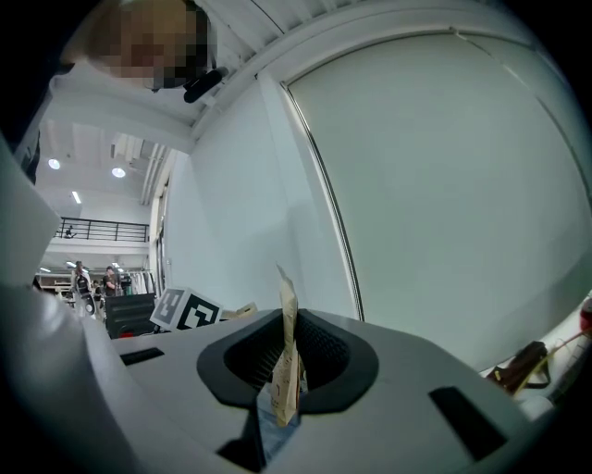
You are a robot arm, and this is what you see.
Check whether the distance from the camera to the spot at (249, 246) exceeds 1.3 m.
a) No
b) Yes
a
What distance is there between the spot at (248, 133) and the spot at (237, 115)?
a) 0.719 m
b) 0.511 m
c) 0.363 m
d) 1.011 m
c
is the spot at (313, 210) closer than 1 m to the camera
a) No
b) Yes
b
